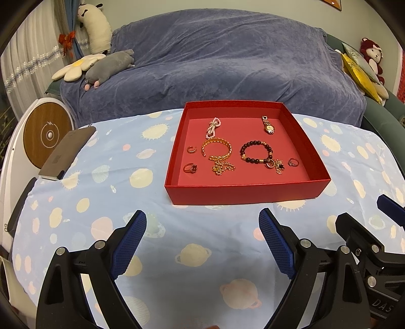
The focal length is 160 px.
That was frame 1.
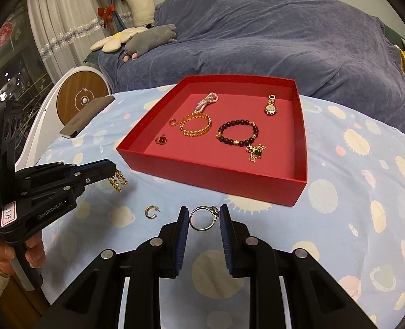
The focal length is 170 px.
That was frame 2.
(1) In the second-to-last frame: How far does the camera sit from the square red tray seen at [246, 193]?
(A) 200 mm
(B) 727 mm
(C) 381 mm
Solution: A
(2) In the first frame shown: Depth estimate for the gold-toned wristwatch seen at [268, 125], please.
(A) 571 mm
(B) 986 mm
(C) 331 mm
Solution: C
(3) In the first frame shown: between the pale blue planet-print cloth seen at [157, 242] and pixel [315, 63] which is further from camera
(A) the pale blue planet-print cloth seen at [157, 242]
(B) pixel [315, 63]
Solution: B
